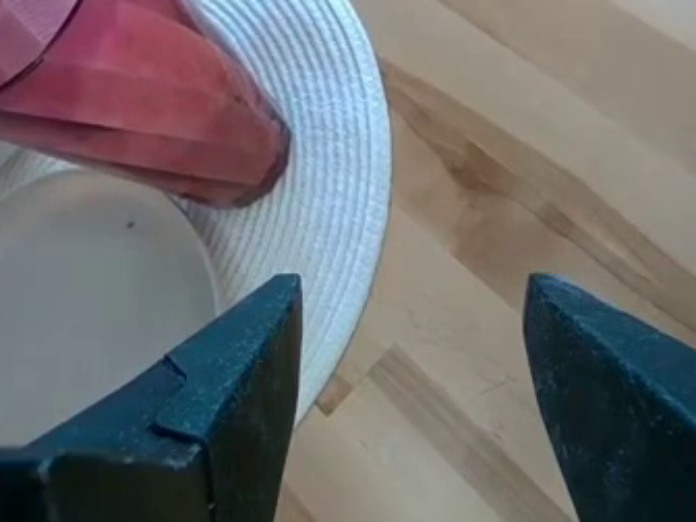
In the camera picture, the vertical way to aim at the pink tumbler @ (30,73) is up.
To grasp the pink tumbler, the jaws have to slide left.
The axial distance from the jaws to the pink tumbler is 88 millimetres.
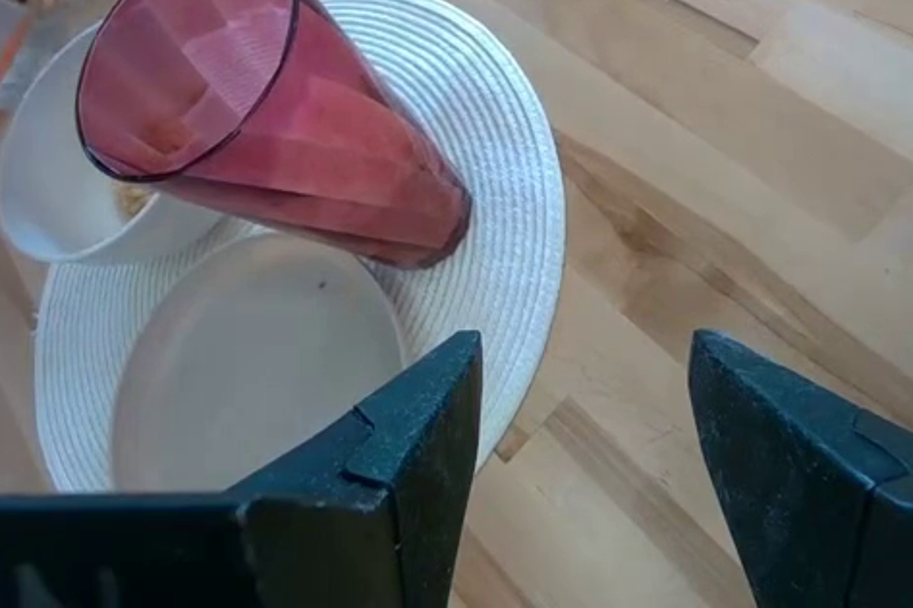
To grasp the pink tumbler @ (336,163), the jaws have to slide left.
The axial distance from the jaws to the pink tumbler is 126 millimetres.
